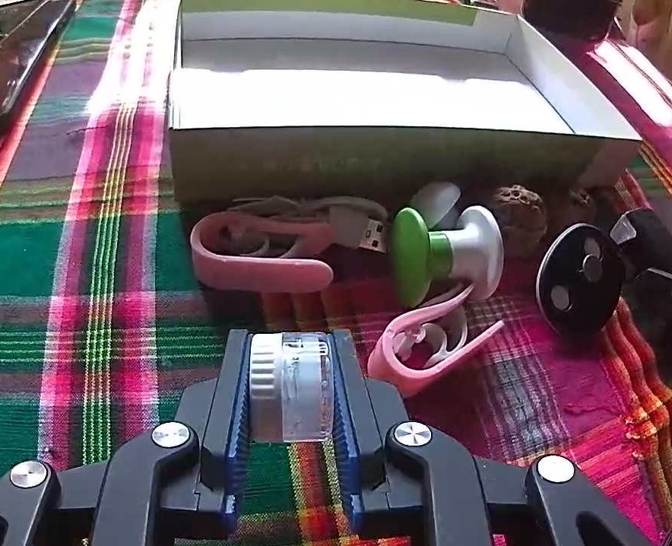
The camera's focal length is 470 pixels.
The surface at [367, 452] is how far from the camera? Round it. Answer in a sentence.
The surface at [367, 452] appears at a camera distance of 3 inches.
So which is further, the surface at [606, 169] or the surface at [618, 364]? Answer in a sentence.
Comparing the surface at [606, 169] with the surface at [618, 364], the object at greater depth is the surface at [606, 169].
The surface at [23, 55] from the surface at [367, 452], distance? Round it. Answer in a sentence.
The surface at [367, 452] lies at a distance from the surface at [23, 55] of about 11 inches.
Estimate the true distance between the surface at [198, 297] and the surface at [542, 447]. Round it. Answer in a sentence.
The actual distance between the surface at [198, 297] and the surface at [542, 447] is close to 5 inches.
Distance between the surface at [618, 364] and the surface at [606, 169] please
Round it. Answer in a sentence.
Measured in 3D, the distance from the surface at [618, 364] to the surface at [606, 169] is 5 inches.
